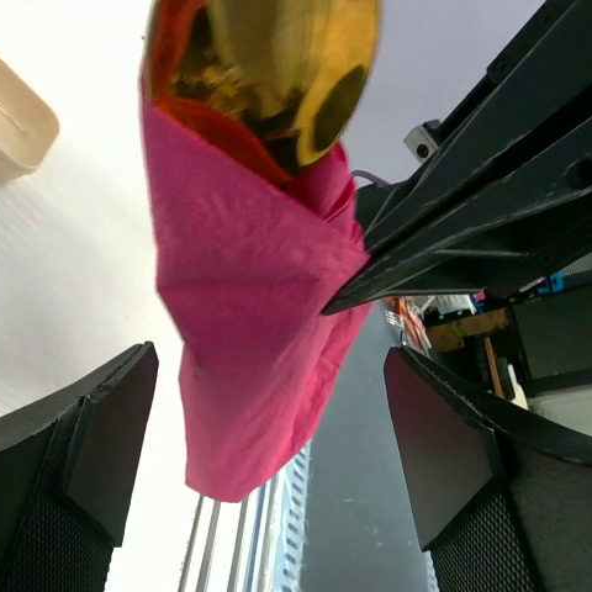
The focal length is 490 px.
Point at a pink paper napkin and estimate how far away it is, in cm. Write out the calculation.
Position in the image: (253, 255)
Opposite edges: (165, 303), (338, 288)
Apparent size = √((338 - 165)² + (303 - 288)²) = 174 px
Actual size ≈ 5.0 cm
Distance from the camera = focal length · actual size / apparent size = 490 · 5.0 / 174 = 14.1 cm
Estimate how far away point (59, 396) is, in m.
0.101
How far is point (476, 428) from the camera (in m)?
0.085
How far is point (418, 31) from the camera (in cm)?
61.8
